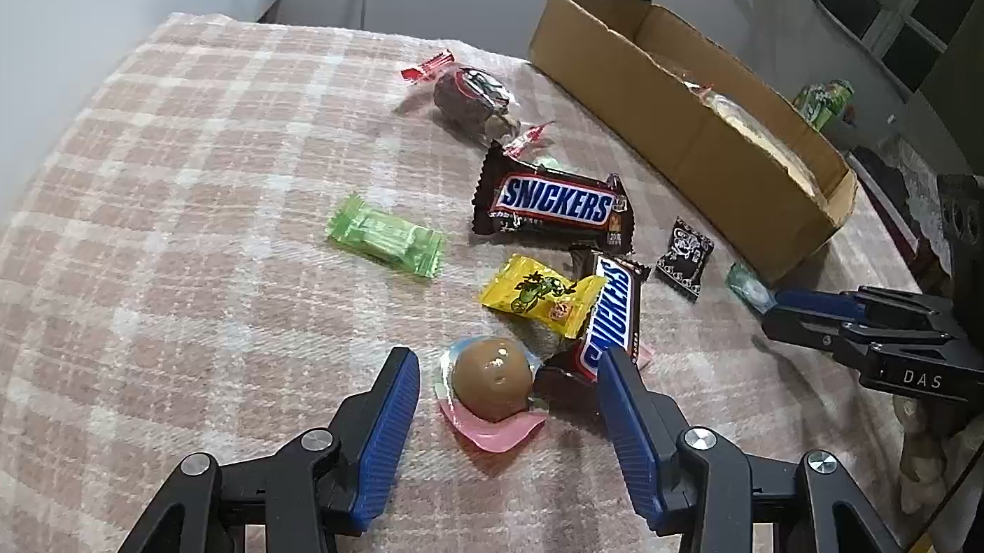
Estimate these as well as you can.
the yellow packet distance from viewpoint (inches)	6.2
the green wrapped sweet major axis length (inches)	1.9
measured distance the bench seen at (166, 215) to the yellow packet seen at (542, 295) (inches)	6.3
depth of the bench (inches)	5.5
